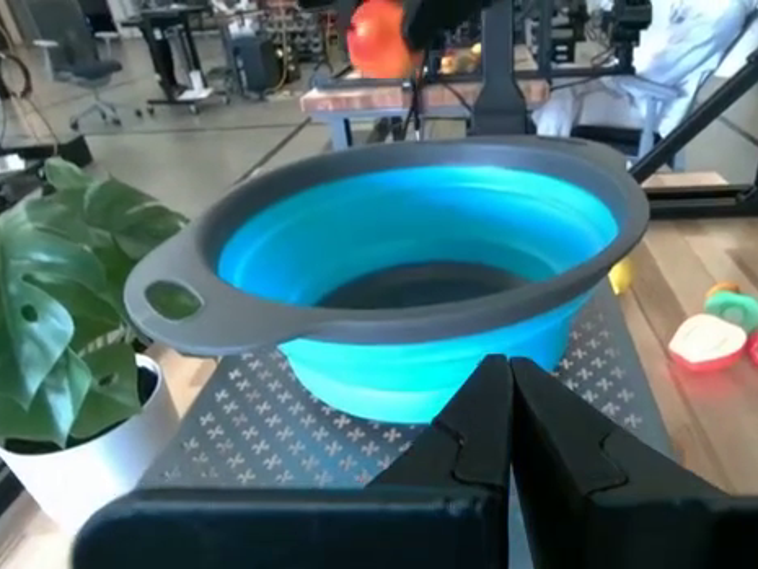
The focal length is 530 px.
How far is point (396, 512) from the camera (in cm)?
3.5
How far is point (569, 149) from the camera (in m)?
0.287
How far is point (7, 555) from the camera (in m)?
0.355
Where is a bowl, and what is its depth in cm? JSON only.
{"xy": [421, 245], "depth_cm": 33.4}
